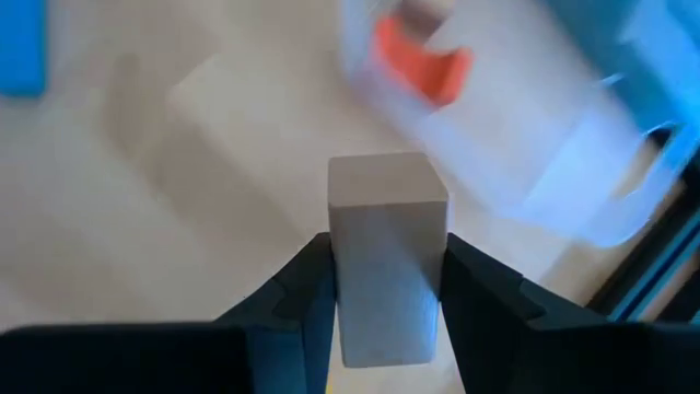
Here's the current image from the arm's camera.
Q: Check if the point at (68, 93) is closer to camera than the pale short block seen at (385, 254).
A: Nope.
Q: What's the range from the camera to the point at (662, 259)? Give it in centimeters. A rough figure will do.
A: 27 cm.
Q: Please tell me the depth of the point at (672, 97) as seen from the camera. Give it in centimeters. A rough figure will do.
A: 26 cm.
Q: How far off is the point at (307, 108) from whoever took this picture? Give it in centimeters. A rough figure will do.
A: 23 cm.
